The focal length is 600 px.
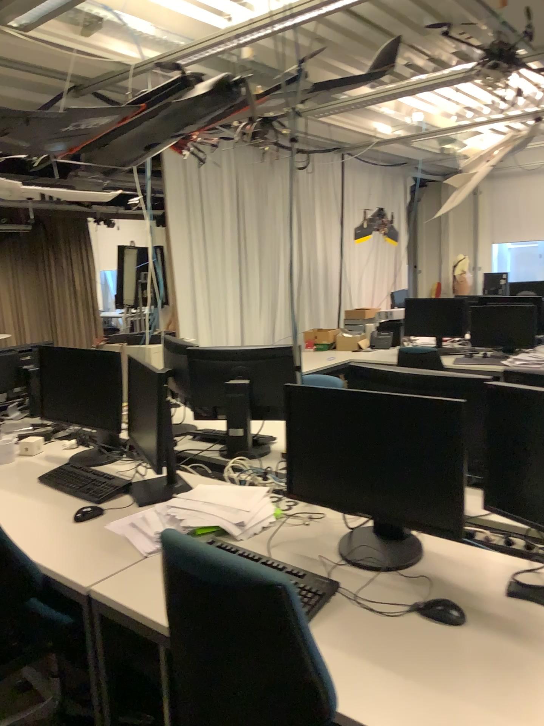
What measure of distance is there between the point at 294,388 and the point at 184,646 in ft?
2.76

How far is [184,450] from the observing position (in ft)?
9.10

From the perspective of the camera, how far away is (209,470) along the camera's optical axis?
8.39 ft

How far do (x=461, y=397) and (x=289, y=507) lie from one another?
0.81m

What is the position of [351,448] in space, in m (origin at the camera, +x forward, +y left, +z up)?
(1.73, -0.23, -0.27)

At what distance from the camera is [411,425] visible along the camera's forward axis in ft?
5.27

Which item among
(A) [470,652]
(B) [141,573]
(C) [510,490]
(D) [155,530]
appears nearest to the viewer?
(A) [470,652]

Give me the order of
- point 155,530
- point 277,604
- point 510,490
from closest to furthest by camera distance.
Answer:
point 277,604
point 510,490
point 155,530

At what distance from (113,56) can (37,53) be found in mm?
455

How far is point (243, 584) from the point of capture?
1.06 metres

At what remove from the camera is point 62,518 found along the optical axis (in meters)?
2.09

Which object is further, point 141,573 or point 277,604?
point 141,573

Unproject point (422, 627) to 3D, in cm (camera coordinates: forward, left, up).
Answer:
(138, -35, -62)

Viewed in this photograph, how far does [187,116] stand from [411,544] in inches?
59.2

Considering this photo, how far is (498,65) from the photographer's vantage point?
246 cm

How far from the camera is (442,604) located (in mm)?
1459

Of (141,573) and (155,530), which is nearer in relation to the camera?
(141,573)

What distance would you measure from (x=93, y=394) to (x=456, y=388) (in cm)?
180

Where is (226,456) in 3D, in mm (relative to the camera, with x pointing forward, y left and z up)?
(2703, 198, -456)

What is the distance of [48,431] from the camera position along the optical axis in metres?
3.24

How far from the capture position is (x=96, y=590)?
1639mm

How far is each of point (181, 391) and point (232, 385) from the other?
0.96 feet

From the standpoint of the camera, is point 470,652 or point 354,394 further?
point 354,394
